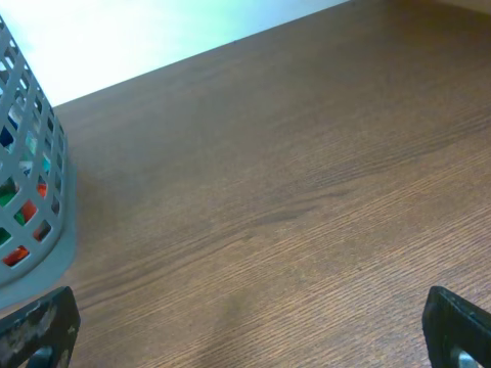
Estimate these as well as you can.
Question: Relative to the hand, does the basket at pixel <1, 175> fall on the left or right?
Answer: left

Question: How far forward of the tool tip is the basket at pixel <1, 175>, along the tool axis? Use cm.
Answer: 13.2

